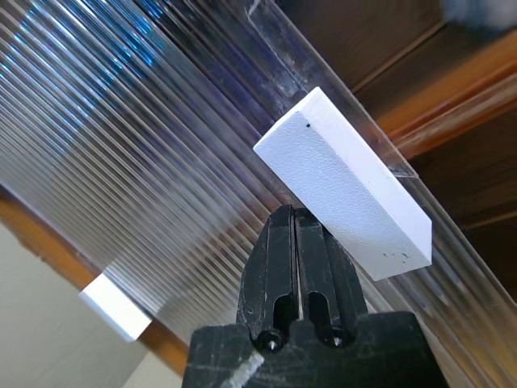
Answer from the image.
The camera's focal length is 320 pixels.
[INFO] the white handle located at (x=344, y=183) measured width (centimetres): 2.5
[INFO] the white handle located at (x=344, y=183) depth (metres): 0.084
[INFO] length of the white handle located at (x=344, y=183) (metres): 0.057
